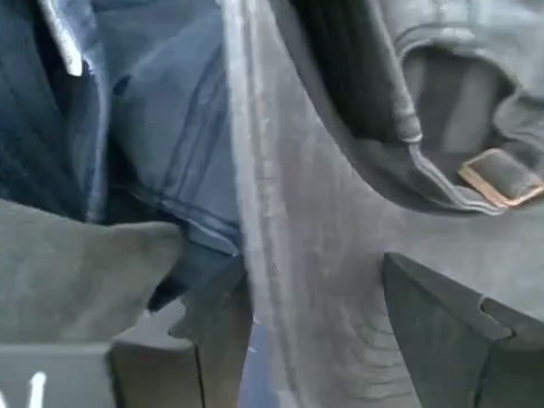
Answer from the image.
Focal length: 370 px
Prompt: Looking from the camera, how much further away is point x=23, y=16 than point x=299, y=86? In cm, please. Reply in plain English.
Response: Point x=23, y=16 sits deeper in the scene than point x=299, y=86, by 2.3 cm.

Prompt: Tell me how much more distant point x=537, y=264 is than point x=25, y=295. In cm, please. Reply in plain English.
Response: The difference in camera distance, point x=537, y=264 minus point x=25, y=295, is 3.0 cm.

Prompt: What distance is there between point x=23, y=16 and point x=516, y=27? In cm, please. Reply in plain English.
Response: The direct distance between point x=23, y=16 and point x=516, y=27 works out to 14.8 cm.

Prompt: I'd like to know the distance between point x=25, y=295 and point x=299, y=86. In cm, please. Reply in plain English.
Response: Between point x=25, y=295 and point x=299, y=86, the distance is 8.5 cm.

